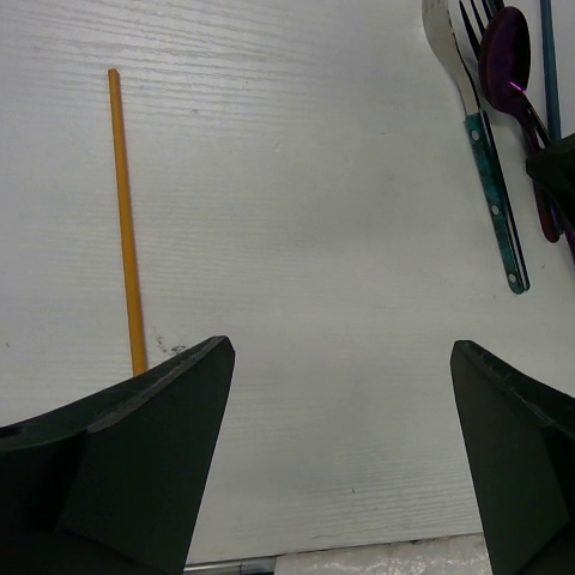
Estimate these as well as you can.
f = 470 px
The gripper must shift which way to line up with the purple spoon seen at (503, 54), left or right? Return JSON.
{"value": "right"}
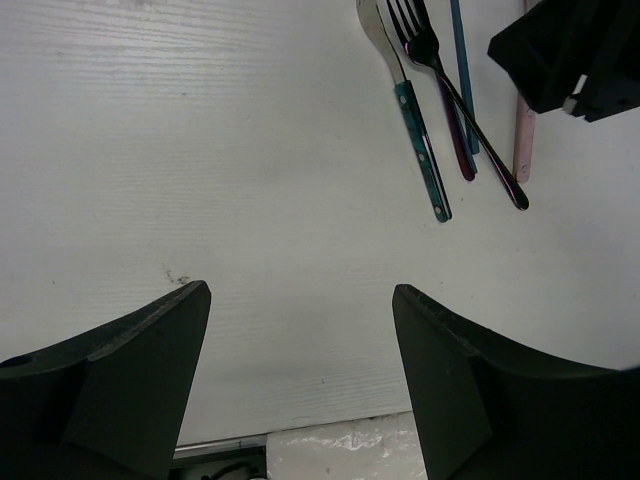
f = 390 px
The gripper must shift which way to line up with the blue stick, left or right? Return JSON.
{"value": "right"}
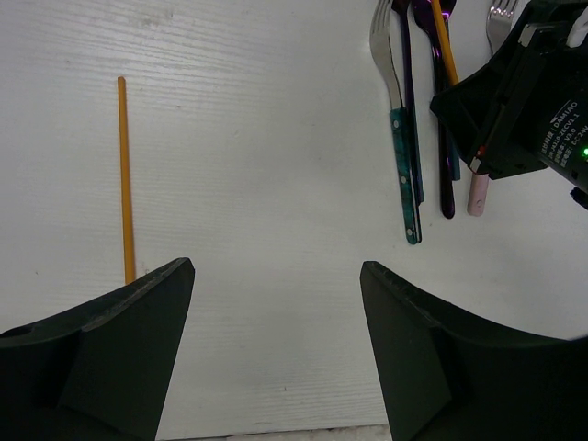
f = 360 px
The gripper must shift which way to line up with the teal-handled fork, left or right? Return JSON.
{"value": "right"}
